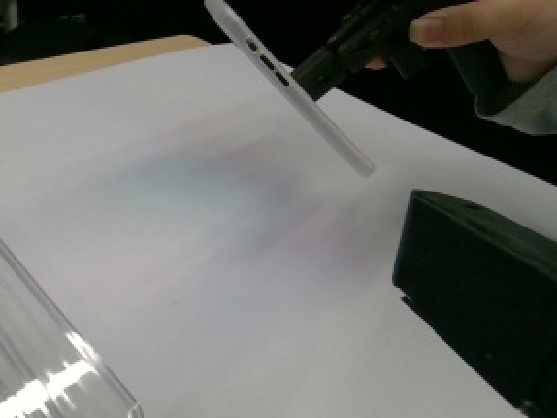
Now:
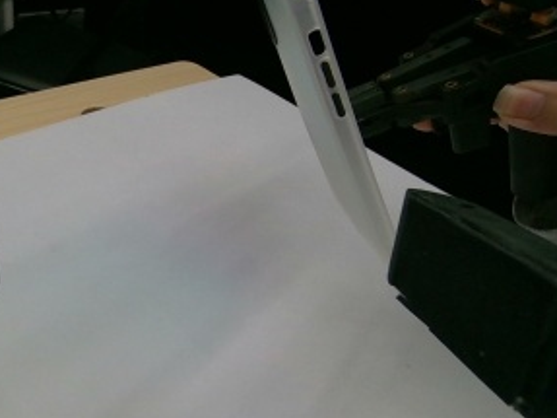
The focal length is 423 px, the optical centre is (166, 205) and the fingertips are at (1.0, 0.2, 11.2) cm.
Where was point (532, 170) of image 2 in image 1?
[477, 73]
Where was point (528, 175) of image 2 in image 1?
[476, 78]
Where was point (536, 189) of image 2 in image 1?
[486, 86]
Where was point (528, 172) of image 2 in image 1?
[475, 75]
